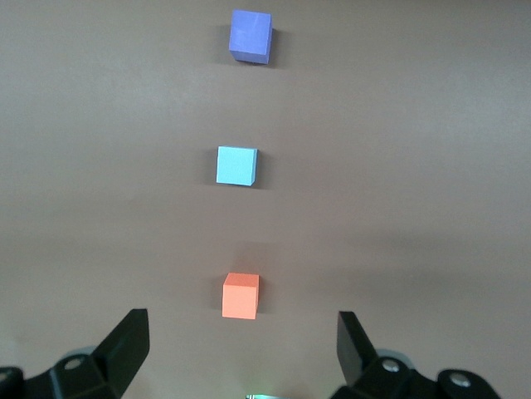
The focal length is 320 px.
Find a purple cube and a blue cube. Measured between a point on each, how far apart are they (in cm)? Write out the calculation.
Purple cube: pixel (250, 36), depth ≈ 49.7 cm
Blue cube: pixel (236, 165), depth ≈ 53.5 cm
Gap across the image ≈ 19.9 cm
Depth gap = 53.5 − 49.7 = 3.8 cm
Distance = √(gap across the image² + depth gap²) = √(19.9² + 3.8²) = 20.3 cm
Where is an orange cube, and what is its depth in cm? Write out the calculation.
Location: (241, 297)
Edges: (239, 318), (242, 273)
Size in pixels = √((242 − 239)² + (318 − 273)²) = 45 px
Physical size ≈ 8.4 cm
Distance = focal length × physical size ÷ size in pixels = 320 × 8.4 ÷ 45 = 59.7 cm
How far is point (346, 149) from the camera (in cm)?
57.9
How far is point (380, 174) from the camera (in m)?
0.585
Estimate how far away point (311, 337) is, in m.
0.649
